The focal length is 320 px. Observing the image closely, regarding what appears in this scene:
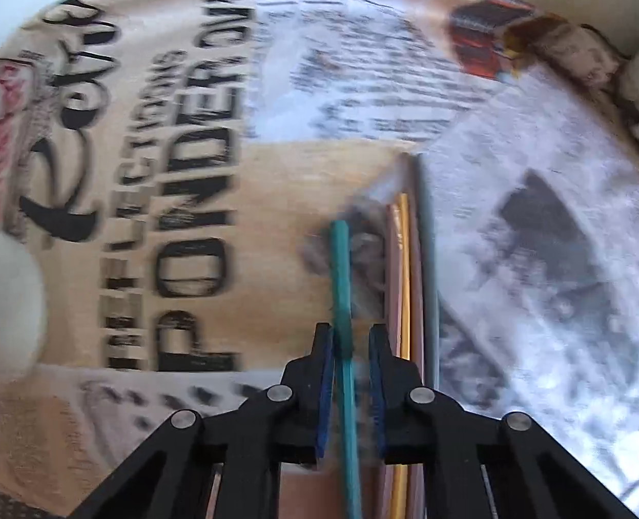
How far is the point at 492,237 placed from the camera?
0.14 m

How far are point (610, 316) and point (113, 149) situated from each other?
1.070 feet

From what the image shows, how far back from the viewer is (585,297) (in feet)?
0.45

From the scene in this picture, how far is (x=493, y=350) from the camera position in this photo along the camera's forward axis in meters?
0.13

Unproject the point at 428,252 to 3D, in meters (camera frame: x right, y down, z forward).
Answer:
(0.049, -0.003, 0.136)

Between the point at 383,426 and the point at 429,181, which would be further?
the point at 429,181

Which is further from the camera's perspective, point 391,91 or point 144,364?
point 391,91

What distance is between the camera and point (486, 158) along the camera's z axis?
0.525 feet

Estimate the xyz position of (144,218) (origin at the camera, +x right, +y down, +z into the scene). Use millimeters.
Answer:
(-88, -20, 139)

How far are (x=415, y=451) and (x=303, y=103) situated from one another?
172mm

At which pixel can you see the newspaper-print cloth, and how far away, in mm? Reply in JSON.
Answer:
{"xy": [174, 182], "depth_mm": 145}

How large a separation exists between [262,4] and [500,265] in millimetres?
258

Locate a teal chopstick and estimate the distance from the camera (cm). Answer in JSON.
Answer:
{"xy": [342, 284], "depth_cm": 13.1}

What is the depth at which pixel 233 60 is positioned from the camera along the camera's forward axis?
17.4 centimetres

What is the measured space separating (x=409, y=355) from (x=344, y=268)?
4.6 cm

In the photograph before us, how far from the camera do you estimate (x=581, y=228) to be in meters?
0.15

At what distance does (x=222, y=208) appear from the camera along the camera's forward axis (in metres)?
0.14

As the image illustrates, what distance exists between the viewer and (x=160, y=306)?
128 millimetres

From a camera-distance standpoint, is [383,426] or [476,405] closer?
[383,426]
